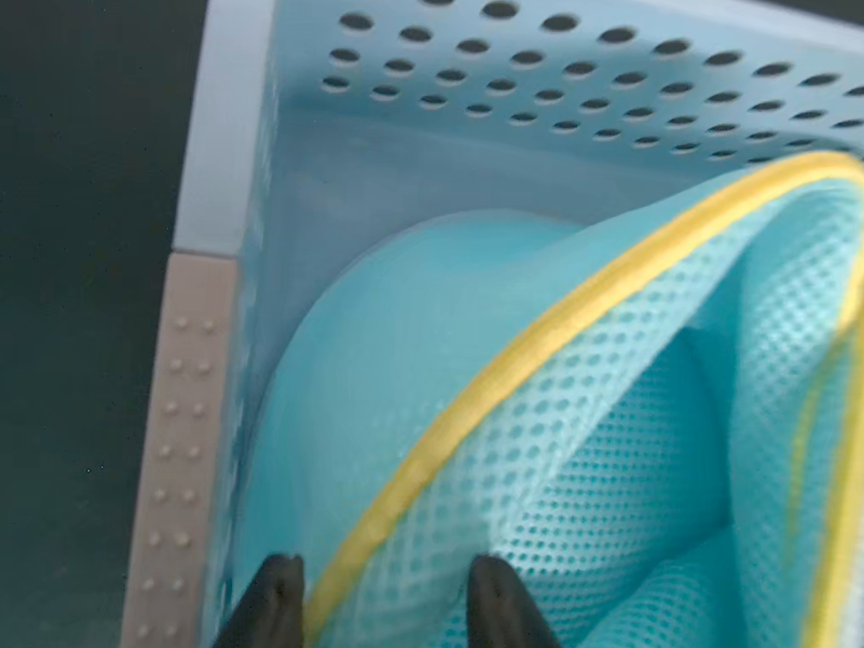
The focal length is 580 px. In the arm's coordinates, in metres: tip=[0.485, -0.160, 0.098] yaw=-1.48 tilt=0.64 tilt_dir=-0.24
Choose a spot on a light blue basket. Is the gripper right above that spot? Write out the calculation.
Light blue basket: at (433, 70)
Spot straight below the gripper: (387, 591)
Offset right in the picture ≈ 0.023 m
Offset up in the picture ≈ 0.105 m
Picture right, in the arm's axes = (cos(yaw), sin(yaw)) = (cos(-1.48), sin(-1.48)) = (0.091, -0.996)
Picture up, in the arm's axes = (-sin(yaw), cos(yaw)) = (0.996, 0.091)
Move = offset right × picture right + offset up × picture up = 0.023 × (0.091, -0.996) + 0.105 × (0.996, 0.091) = (0.107, -0.013) m
Goal = tip + move = (0.485, -0.160) + (0.107, -0.013) = (0.592, -0.173) m
Distance to move = √(0.107² + (-0.013)²) = 0.108 m
Lined up (within 0.02 m)? 0.108 ≥ 0.02, so no
